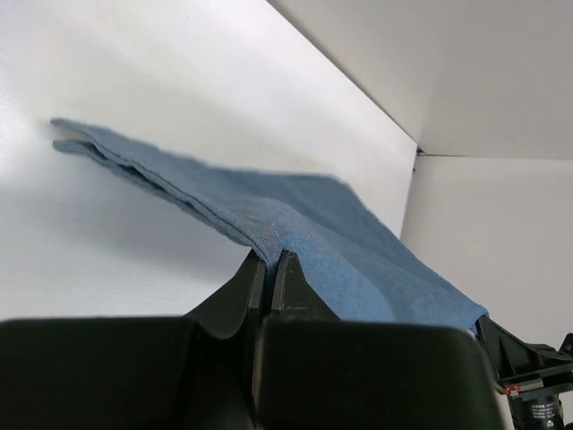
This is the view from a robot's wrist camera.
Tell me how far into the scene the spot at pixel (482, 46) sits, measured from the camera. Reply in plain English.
Looks like 21.1 in.
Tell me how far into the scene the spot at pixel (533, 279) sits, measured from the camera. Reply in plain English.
Looks like 32.6 in.
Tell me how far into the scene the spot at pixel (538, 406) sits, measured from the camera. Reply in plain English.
Looks like 17.3 in.
